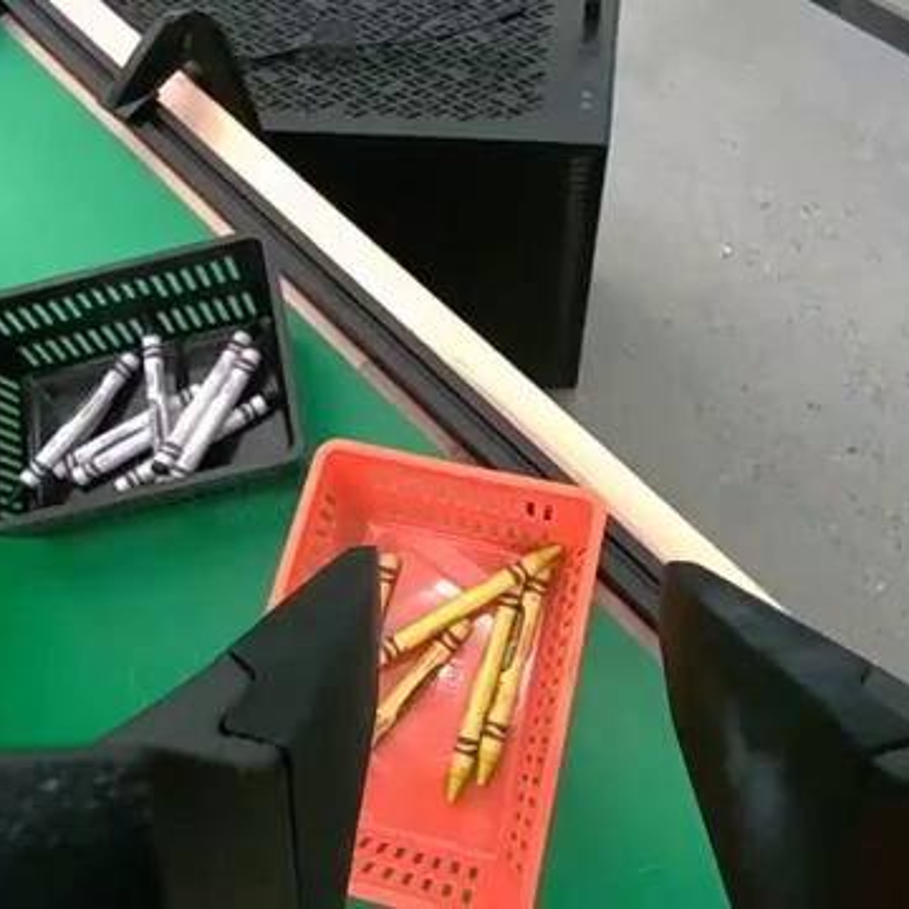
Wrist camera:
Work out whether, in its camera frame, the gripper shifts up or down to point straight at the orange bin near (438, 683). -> Down
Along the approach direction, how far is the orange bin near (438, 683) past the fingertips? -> 183mm
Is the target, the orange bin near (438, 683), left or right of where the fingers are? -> Left
